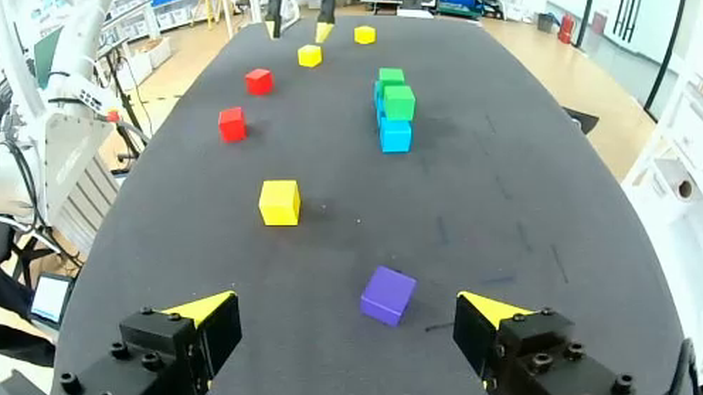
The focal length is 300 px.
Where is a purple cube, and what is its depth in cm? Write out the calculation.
Pixel: (387, 293)
Opposite edges: (367, 286), (406, 304)
Size in pixels = sqrt((406 - 367)**2 + (304 - 286)**2) = 43 px
Actual size ~ 2.9 cm
Distance from the camera = focal length * actual size / size in pixels = 300 * 2.9 / 43 = 20.2 cm
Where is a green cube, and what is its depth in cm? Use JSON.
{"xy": [397, 95], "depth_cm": 31.2}
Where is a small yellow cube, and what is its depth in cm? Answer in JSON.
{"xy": [366, 36], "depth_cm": 56.6}
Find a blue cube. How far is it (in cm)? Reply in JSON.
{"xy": [394, 130], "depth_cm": 31.8}
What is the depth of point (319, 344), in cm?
19.8
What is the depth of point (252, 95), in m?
0.435
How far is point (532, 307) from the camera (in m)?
0.210
